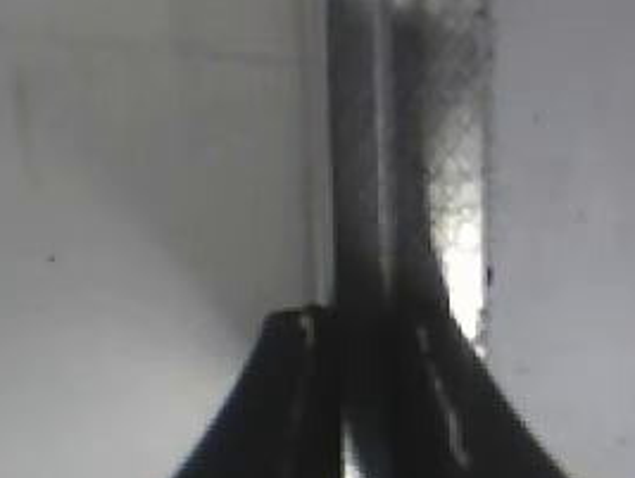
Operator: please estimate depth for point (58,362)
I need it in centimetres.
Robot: around 13 cm
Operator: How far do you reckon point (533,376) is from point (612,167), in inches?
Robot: around 1 in
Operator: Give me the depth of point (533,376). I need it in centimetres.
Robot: around 13 cm
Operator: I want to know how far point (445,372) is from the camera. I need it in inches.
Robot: around 4 in
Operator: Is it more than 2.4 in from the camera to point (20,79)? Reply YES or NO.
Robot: YES
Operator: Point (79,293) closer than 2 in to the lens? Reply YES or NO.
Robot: NO
